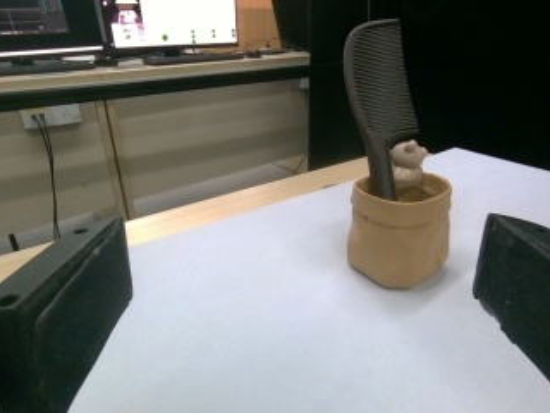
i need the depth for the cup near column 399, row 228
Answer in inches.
10.8 in
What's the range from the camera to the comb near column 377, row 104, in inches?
12.4 in
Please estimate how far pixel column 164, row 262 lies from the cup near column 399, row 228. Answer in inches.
8.1 in
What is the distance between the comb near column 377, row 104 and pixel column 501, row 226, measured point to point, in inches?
9.8 in
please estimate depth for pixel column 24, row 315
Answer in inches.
2.1 in
